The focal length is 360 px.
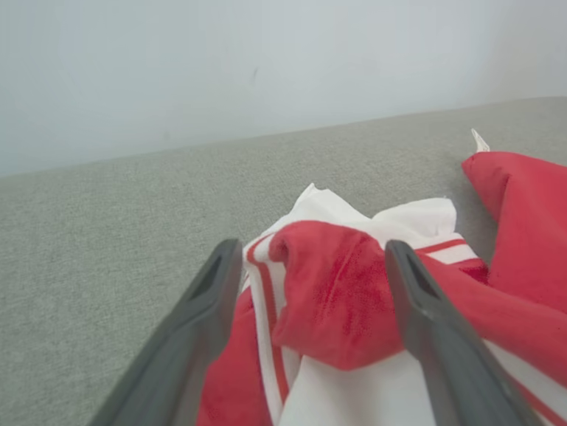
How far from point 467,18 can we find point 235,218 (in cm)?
54.4

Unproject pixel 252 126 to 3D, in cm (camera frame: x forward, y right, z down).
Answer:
(50.9, -4.2, -11.9)

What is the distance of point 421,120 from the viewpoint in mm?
385

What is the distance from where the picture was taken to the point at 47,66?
0.38 meters

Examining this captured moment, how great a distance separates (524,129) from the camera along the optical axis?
0.38 metres

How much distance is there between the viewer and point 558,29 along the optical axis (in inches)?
24.99

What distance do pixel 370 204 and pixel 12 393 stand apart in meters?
0.21

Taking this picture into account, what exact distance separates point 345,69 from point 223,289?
495mm

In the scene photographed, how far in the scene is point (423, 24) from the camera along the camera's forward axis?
1.724 ft

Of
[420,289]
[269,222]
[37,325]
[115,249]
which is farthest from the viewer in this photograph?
[269,222]

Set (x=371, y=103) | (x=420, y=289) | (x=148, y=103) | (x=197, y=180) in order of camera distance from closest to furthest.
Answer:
(x=420, y=289) < (x=197, y=180) < (x=148, y=103) < (x=371, y=103)

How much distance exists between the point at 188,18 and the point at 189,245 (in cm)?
31.5

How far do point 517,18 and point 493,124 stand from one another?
1.099 feet

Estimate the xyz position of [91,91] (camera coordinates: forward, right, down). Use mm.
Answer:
(409, -211, -134)

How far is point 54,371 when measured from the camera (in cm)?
14.0

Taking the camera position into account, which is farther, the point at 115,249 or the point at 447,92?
the point at 447,92

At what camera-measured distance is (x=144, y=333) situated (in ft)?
0.51

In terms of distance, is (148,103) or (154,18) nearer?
(154,18)

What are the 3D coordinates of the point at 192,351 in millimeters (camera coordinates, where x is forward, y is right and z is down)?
(72, -19, 29)

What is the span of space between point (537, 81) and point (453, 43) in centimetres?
26.8

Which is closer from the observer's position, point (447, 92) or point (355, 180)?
point (355, 180)

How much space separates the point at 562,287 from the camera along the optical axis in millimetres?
156

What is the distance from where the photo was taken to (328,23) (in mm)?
472
